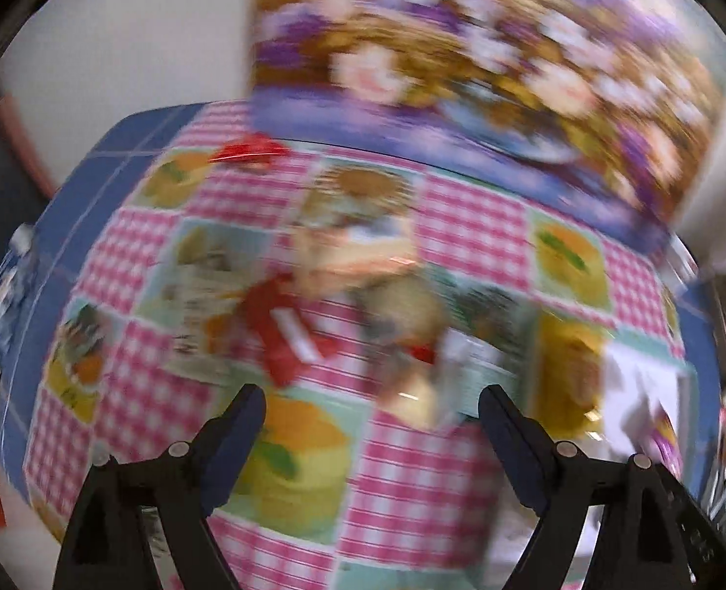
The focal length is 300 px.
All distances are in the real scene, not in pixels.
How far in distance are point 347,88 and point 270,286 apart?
0.770 feet

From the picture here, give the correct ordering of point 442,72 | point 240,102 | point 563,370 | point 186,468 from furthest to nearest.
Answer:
point 240,102, point 442,72, point 563,370, point 186,468

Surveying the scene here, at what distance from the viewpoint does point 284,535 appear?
158 millimetres

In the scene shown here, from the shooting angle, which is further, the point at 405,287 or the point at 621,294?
the point at 621,294

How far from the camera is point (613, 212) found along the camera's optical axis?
0.272 m

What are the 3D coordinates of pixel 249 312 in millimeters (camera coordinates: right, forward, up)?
(-83, 208, -12)

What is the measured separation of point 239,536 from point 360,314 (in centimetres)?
20.3

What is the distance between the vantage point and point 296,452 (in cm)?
18.8

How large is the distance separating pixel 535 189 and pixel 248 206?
324 mm

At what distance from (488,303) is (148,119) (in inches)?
25.94

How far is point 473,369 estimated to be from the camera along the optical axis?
0.176 meters

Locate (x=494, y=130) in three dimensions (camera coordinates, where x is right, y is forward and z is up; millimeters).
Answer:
(141, 266, 179)

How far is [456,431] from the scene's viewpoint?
19.8 centimetres

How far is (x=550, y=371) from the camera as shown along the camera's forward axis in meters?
0.184

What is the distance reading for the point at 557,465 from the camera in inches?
2.36

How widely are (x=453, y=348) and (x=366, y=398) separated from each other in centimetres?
7.2

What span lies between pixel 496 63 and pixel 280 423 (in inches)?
14.92

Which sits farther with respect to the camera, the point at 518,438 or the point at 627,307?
the point at 627,307

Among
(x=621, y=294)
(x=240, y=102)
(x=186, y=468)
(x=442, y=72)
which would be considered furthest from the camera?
(x=240, y=102)

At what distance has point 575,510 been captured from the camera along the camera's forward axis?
1.68 inches

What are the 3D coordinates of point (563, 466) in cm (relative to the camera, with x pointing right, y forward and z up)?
(5.5, 5.8, -4.6)

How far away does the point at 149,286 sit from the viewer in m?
0.242

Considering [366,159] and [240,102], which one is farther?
[240,102]
